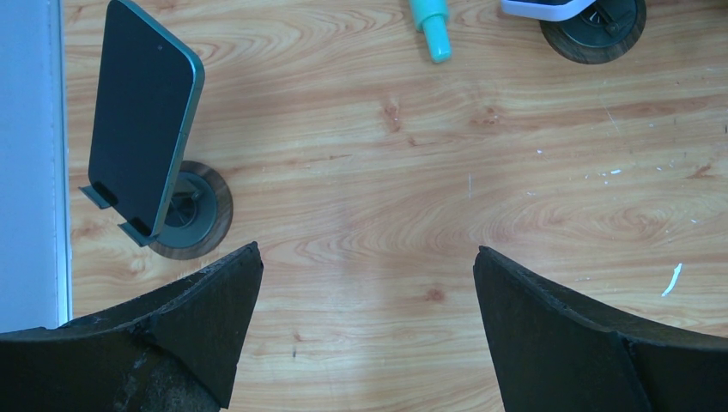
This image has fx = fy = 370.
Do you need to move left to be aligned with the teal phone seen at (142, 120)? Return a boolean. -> true
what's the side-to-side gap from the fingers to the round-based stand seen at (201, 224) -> left: 155 mm
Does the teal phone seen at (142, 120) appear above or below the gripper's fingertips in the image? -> above
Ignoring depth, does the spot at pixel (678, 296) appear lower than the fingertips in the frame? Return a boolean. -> true
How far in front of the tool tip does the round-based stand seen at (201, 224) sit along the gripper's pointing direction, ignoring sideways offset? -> 122 mm
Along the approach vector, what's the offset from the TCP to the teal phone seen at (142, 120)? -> 104 mm
